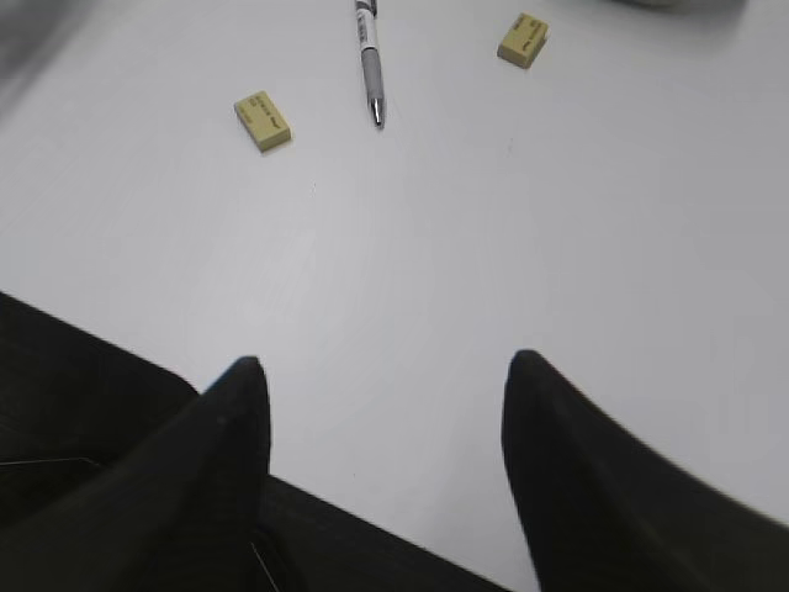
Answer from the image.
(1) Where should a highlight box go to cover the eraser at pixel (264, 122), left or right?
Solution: left
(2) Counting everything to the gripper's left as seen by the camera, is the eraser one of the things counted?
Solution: yes
